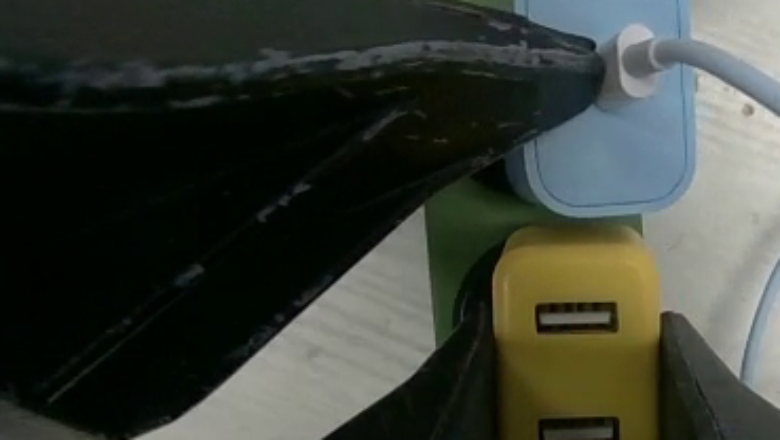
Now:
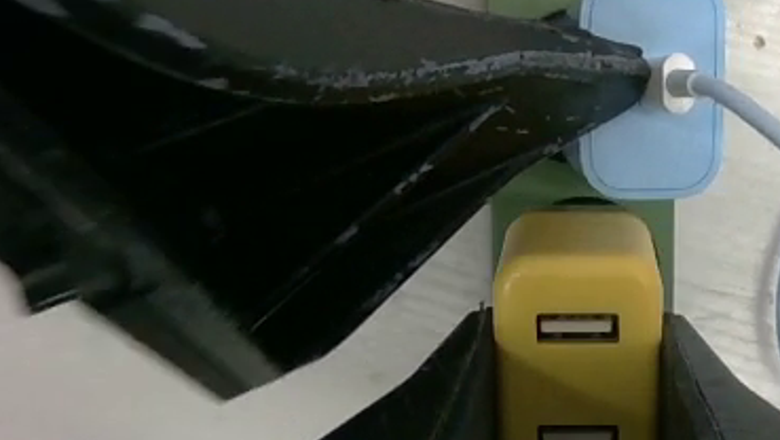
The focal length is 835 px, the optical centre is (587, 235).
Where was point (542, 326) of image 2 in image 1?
moved
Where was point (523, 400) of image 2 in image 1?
on the gripper
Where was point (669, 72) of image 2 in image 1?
moved
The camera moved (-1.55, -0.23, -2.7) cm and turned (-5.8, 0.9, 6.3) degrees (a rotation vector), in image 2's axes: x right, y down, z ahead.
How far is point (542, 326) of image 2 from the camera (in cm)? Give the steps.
Match in image 1: it moved, so can't triangulate
Depth by eye ~ 12.5 cm
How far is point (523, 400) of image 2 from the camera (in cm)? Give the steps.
Match in image 1: it moves with the camera, so can't triangulate
Depth by eye ~ 10.2 cm
